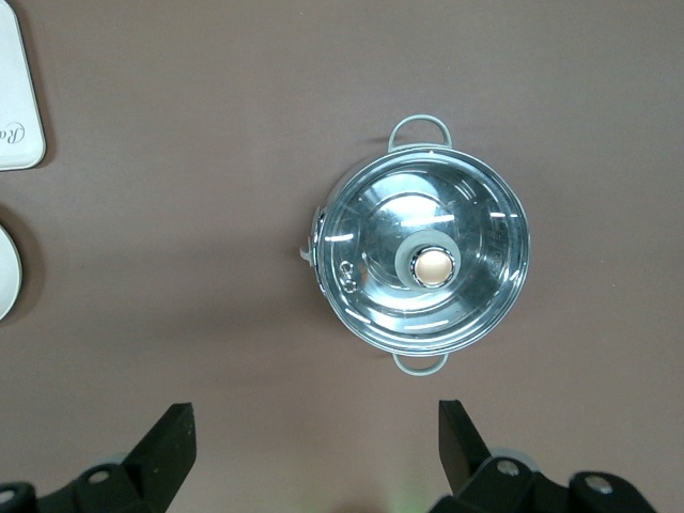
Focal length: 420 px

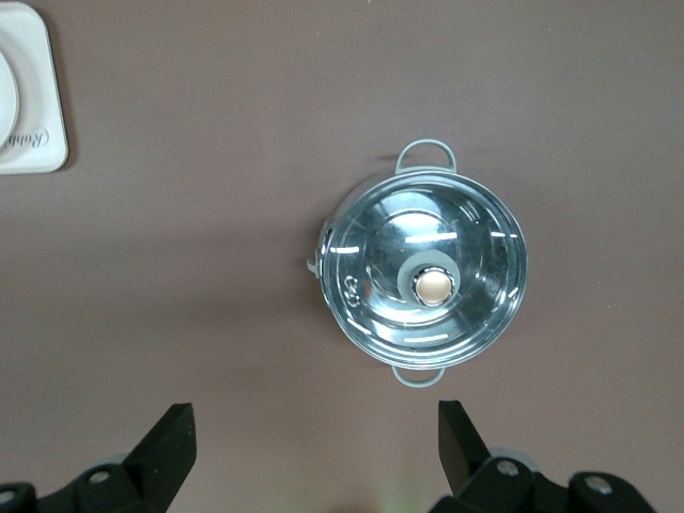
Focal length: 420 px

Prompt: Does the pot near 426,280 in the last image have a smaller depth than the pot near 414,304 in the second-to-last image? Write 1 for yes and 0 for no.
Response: 1

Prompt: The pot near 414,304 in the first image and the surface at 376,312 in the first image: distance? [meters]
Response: 0.063 meters

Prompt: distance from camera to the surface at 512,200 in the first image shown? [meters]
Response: 0.461 meters

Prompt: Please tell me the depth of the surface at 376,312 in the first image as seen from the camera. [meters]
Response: 0.496 meters

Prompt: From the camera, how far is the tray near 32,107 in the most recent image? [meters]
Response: 0.579 meters

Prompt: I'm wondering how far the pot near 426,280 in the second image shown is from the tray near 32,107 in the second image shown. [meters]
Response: 0.596 meters

